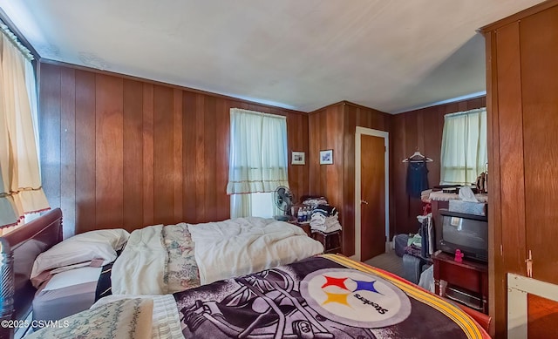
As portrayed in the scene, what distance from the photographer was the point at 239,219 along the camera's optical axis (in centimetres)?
287

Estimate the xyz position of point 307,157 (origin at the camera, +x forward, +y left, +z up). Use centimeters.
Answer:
(407, -51, 22)

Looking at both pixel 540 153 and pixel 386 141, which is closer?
pixel 540 153

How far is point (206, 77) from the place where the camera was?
2549mm

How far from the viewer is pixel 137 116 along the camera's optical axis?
259 cm

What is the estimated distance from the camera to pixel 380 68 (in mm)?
2309

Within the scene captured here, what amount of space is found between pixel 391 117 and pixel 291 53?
2.99 meters

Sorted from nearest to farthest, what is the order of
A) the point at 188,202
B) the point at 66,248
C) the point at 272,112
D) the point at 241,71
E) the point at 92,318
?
1. the point at 92,318
2. the point at 66,248
3. the point at 241,71
4. the point at 188,202
5. the point at 272,112

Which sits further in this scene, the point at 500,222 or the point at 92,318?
the point at 500,222

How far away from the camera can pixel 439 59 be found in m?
2.13

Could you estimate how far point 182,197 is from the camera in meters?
2.86

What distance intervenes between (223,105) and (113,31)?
1.56 meters

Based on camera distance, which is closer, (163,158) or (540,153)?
(540,153)

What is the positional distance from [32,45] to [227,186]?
7.43ft

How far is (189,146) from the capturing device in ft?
9.58

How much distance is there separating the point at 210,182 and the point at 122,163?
1.01 meters

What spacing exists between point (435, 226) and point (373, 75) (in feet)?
5.45

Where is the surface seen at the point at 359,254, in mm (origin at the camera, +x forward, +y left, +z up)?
(3691, -1308, -1386)

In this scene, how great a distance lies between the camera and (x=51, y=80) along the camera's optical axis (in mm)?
2203

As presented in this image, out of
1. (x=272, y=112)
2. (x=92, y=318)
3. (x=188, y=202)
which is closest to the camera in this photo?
(x=92, y=318)

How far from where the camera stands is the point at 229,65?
226 centimetres

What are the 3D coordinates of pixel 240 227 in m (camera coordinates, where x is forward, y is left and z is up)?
(2.47, 0.42, -0.63)

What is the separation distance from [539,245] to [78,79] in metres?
4.03
